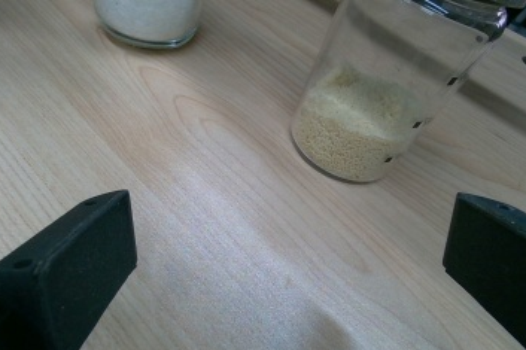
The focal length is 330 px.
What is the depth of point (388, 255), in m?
0.138
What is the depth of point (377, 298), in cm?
12.4
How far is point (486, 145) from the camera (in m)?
0.217
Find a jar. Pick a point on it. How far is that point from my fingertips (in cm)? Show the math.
Where the fingertips would meet: at (285, 197), depth ~ 11.2 cm
Jar: at (152, 24), depth ~ 17.9 cm
Ahead = object depth - fingertip depth = 17.9 - 11.2 = 6.7 cm
Right of the fingertips ~ -6.9 cm
Down from the fingertips ~ -9.2 cm
Total distance = sqrt(ahead**2 + right**2 + down**2) = sqrt(6.7**2 + (-6.9)**2 + (-9.2)**2) = 13.3 cm
